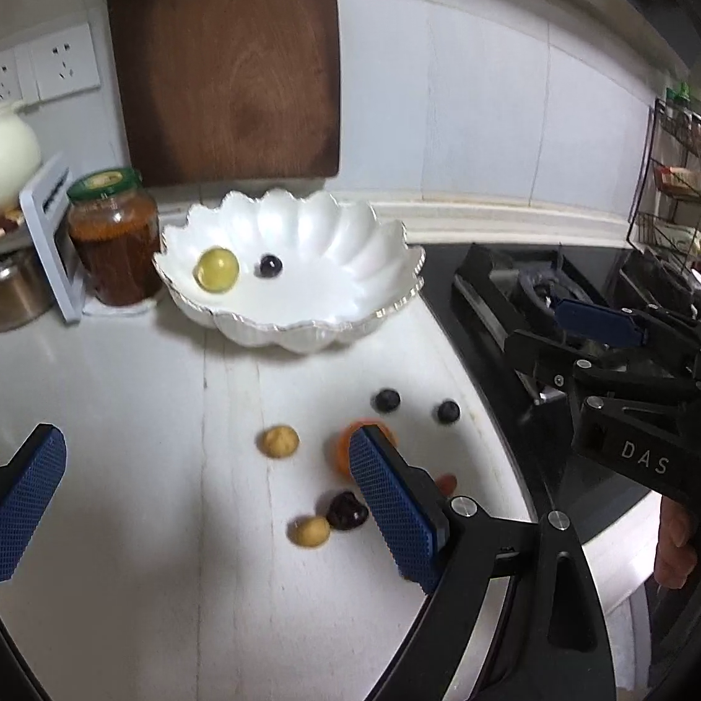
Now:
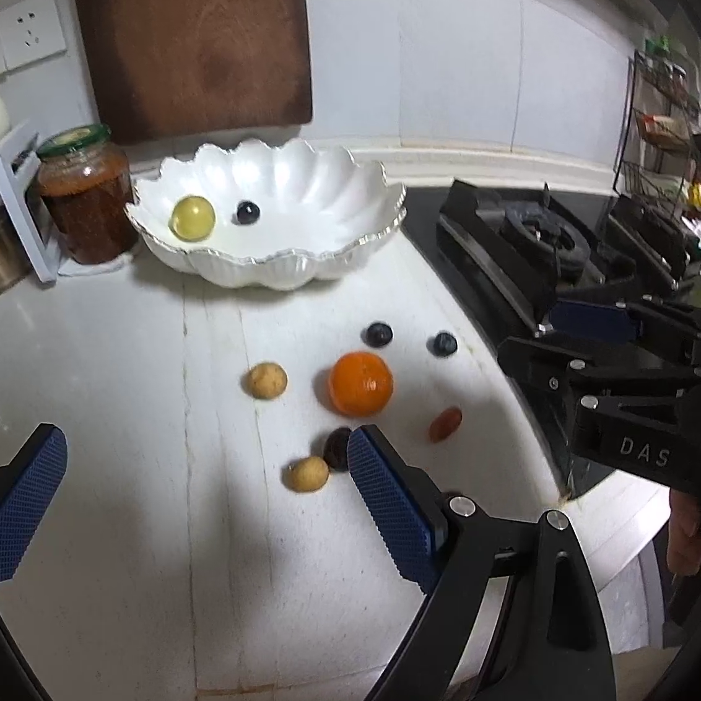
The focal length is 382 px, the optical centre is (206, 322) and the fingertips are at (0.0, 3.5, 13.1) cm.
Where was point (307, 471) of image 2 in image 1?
[311, 529]
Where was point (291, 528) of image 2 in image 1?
[293, 578]
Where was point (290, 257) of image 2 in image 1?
[310, 328]
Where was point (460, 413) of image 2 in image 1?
[455, 480]
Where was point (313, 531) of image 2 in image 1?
[311, 581]
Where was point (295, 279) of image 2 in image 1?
[314, 344]
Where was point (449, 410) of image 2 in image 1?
[445, 477]
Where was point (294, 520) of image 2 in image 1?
[295, 571]
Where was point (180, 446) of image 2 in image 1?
[195, 493]
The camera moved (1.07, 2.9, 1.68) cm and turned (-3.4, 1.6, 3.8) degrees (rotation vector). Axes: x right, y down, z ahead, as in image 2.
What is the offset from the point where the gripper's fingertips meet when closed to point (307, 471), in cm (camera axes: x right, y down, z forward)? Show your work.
Same point in image 1: (311, 529)
Lens distortion: too large to triangulate
Estimated depth ≈ 20.3 cm
Right of the camera ≈ 5.8 cm
Down from the camera ≈ 8.6 cm
From the fingertips = (right, down, depth) - fingertips = (5.8, 8.6, 20.3) - (0.0, 3.5, 13.1) = (5.8, 5.1, 7.2) cm
Is that point where the fingertips would close? no
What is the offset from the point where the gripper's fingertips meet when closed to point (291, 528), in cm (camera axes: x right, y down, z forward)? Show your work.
Same point in image 1: (293, 578)
Lens distortion: too large to triangulate
Estimated depth ≈ 19.7 cm
Right of the camera ≈ 5.0 cm
Down from the camera ≈ 12.1 cm
From the fingertips = (right, down, depth) - fingertips = (5.0, 12.1, 19.7) - (0.0, 3.5, 13.1) = (5.0, 8.6, 6.6) cm
Is that point where the fingertips would close? no
